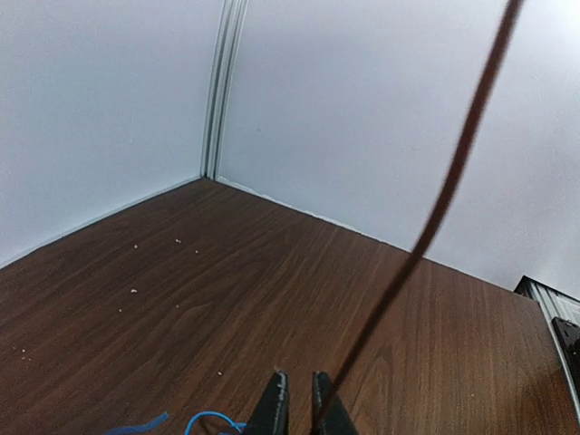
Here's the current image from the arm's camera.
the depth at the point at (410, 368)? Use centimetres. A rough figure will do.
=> The point at (410, 368) has a depth from the camera of 27 centimetres.
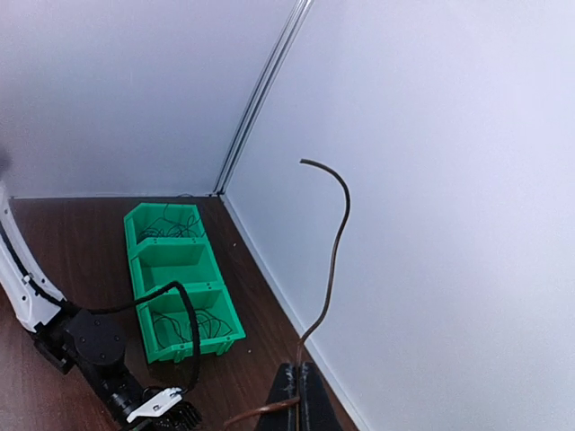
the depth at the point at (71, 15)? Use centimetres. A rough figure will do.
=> The point at (71, 15) has a depth from the camera of 42 centimetres.
